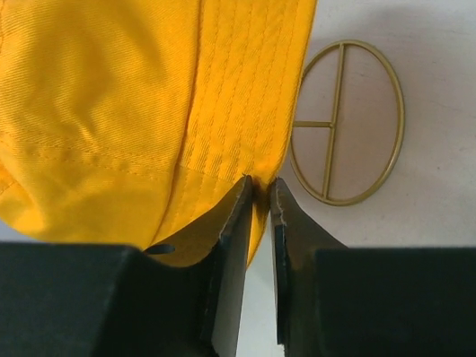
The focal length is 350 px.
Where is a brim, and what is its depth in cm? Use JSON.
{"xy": [259, 3], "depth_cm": 14.0}
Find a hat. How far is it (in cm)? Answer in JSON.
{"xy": [145, 65], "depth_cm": 14.3}
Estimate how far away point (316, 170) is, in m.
0.333
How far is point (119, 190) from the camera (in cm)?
14.5
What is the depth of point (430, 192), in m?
0.233
